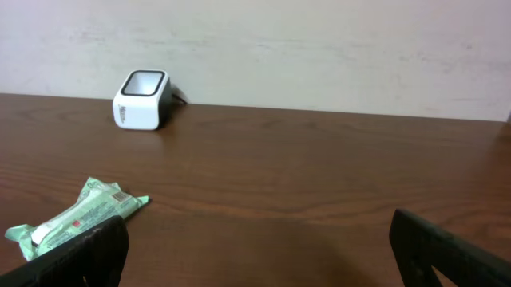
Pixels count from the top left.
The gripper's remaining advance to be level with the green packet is 165 mm.
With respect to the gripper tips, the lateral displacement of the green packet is 171 mm to the left.
